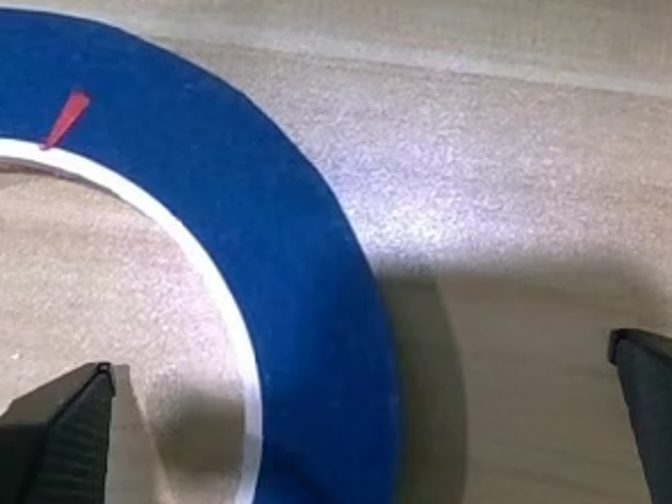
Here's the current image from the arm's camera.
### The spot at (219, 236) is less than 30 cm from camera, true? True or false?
true

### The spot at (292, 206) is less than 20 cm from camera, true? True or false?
true

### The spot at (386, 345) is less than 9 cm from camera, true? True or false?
false

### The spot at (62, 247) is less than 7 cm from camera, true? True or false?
false

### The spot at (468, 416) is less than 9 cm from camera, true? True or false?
false

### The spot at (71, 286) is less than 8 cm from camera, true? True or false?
false

